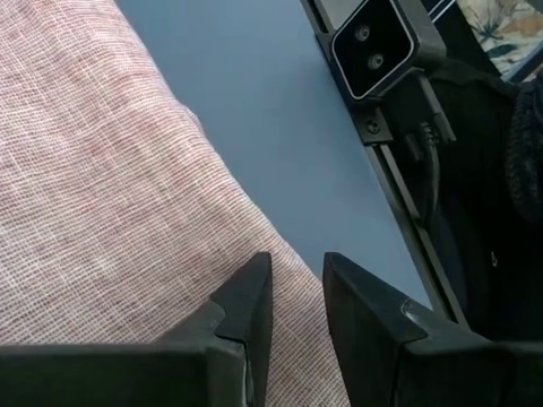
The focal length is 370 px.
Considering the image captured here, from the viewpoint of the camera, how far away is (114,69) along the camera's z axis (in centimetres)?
13.6

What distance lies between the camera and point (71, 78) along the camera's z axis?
131 millimetres

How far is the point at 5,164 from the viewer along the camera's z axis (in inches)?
4.32

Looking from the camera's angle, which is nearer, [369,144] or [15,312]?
[15,312]

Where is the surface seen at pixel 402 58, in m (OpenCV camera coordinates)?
(0.063, -0.070, 0.179)

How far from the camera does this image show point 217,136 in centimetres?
16.1

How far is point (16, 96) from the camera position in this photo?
121mm

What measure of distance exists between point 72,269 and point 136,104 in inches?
2.51

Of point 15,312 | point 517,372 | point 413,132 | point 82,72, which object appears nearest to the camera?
point 517,372

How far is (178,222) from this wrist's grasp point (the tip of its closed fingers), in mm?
46

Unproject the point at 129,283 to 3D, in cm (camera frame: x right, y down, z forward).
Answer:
(-4.4, 2.5, 11.2)

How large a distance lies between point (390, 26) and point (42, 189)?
0.558 feet

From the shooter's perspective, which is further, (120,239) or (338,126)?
(338,126)

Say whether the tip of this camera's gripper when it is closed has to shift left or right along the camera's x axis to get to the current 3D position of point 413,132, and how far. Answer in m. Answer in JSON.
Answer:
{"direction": "right", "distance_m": 0.066}

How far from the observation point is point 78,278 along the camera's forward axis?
106 mm

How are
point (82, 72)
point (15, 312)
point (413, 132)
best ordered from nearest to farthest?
point (15, 312) < point (82, 72) < point (413, 132)

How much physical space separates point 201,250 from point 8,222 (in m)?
0.058

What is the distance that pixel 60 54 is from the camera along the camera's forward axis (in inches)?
5.19

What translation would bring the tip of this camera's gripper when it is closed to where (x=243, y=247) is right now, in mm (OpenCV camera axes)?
(-18, -4, 24)

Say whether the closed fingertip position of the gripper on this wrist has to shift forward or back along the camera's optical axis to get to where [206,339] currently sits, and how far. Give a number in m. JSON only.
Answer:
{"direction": "back", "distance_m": 0.051}

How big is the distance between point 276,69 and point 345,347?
154 mm

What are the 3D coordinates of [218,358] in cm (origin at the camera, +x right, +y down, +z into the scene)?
(-0.6, 1.8, 4.2)

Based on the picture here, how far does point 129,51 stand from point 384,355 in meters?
0.140

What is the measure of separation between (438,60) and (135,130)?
14.6 cm

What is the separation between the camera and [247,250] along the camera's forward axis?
0.134 m

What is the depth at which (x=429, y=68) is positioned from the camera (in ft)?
0.597

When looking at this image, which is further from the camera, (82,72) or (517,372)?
(82,72)
